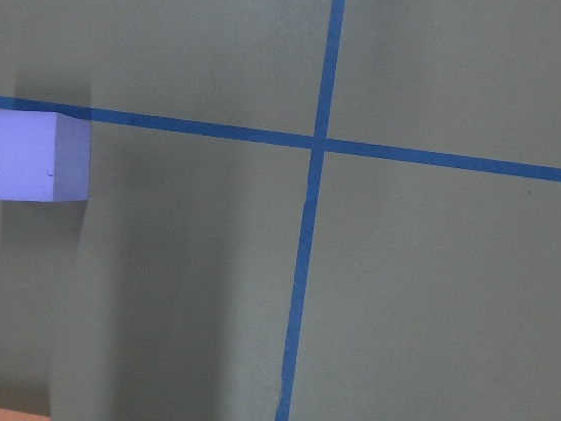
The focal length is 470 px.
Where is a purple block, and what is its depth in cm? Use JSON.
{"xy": [24, 155], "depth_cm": 31.5}
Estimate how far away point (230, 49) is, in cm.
37.1
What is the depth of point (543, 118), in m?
0.363
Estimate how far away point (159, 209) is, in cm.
37.0
